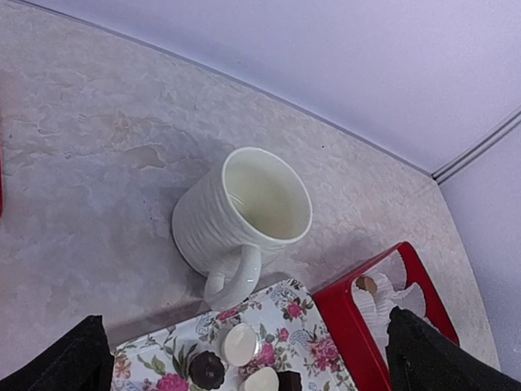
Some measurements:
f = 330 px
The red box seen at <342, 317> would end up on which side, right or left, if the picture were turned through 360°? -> right
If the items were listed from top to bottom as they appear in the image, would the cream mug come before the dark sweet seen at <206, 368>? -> yes
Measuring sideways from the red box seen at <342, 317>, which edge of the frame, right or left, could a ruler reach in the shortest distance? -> right
